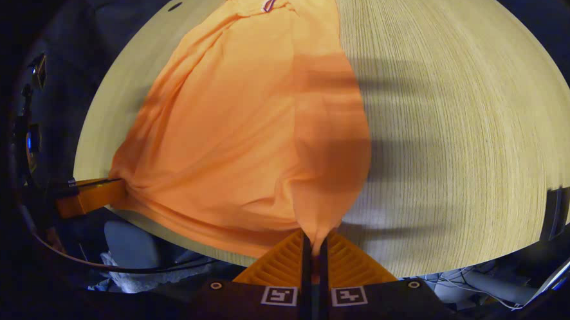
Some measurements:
Point [376, 284] has a depth from the camera of 2.6 in.
From the lens, point [387, 76] is about 6.3 in away.
The real-world distance between point [394, 86] and point [381, 8] is approximately 6.5 in.
The straight-line distance between point [376, 284] and point [215, 103] is 8.0 in.
From the camera's viewpoint, the farther of point [394, 86] and point [215, 103] is point [215, 103].
Seen from the camera, point [381, 8] lies at a depth of 7.2 in.
Point [388, 2] lies at roughly 7.3 in from the camera.
From where the picture was taken, point [448, 32] is about 5.8 in away.
